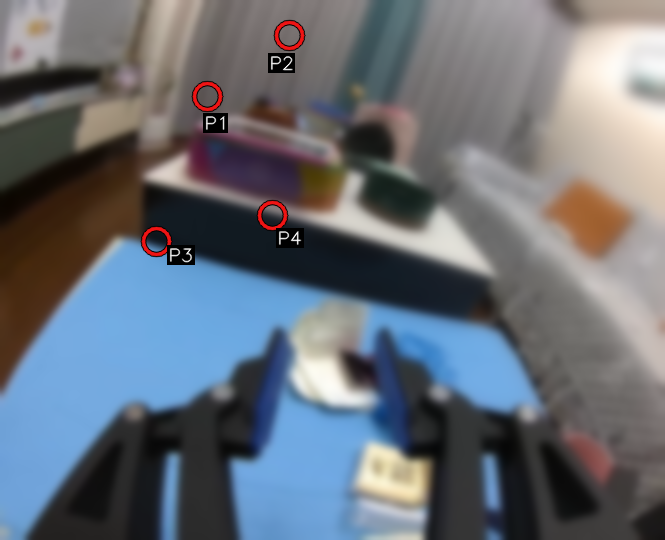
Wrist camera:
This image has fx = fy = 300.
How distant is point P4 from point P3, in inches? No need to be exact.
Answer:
8
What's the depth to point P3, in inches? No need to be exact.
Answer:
17
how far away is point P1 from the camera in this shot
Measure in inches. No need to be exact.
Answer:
71
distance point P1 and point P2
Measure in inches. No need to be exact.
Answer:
29
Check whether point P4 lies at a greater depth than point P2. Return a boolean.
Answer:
False
